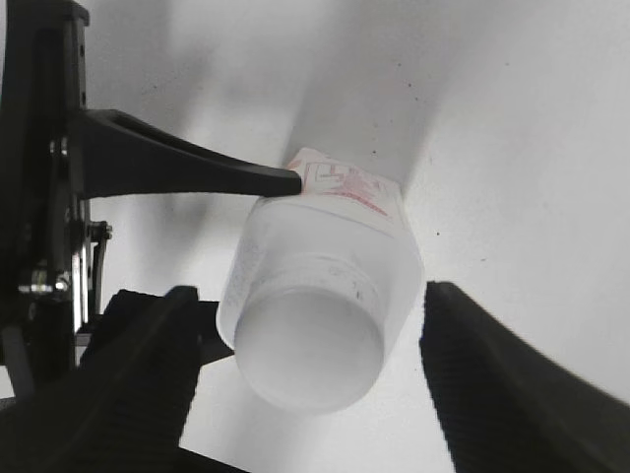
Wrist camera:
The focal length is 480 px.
I'd like the distance from the camera to the cap at (x=308, y=348). Give it in cm. Round it. Return JSON.
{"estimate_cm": 12}

Depth to the spot at pixel (x=275, y=146), please. Give it in cm. Round it. Return JSON.
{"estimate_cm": 23}

Can you tell how far the spot at pixel (x=391, y=132) is from the camera? Give it in cm. Round it. Return JSON.
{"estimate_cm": 22}

Report the depth value at the spot at pixel (x=99, y=214). Give it in cm. Round it. Return JSON.
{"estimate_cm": 25}

From the camera, how far is the spot at pixel (x=69, y=88)? Give it in cm. Round it. Return JSON.
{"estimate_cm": 15}

What's the distance between the cap at (x=308, y=348) and the spot at pixel (x=391, y=132)? Give it in cm. Round it. Return JSON.
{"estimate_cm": 13}

Let me know the depth of the spot at pixel (x=404, y=343). Give it in cm. Round it. Return JSON.
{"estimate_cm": 26}

